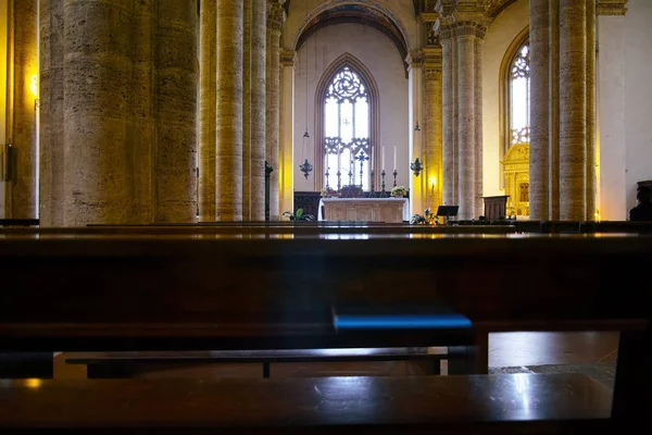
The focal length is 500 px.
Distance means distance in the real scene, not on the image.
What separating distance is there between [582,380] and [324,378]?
913 mm

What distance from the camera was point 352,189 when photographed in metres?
20.4

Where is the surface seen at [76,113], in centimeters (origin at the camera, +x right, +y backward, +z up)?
(-213, -427, 89)

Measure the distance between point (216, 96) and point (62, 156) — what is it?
475cm

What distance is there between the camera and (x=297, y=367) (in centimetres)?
409

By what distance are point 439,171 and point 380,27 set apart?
10938mm

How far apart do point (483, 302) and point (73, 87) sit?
407 centimetres

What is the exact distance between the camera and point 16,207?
10602 millimetres

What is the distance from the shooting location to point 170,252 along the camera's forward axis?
1.25 metres

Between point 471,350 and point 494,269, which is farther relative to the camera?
point 471,350

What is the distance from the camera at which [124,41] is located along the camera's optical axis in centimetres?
452

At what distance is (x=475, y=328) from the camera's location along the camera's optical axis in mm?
1547

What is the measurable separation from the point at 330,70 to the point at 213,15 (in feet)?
64.9

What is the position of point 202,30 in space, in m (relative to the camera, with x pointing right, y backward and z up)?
(-2.45, -9.92, 3.70)

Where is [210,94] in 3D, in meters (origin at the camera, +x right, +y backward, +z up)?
(-2.32, -10.03, 2.47)

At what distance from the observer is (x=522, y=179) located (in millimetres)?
23250

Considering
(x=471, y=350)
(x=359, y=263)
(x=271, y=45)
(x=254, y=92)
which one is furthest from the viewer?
(x=271, y=45)

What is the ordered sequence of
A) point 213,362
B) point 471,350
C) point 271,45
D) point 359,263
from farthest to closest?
point 271,45, point 213,362, point 471,350, point 359,263

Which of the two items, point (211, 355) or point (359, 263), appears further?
point (211, 355)

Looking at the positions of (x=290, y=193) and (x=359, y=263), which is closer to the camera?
(x=359, y=263)

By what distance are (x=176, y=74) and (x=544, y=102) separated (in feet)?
28.7

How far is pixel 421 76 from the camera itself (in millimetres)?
23188

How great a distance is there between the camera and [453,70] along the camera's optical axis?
17.4 m
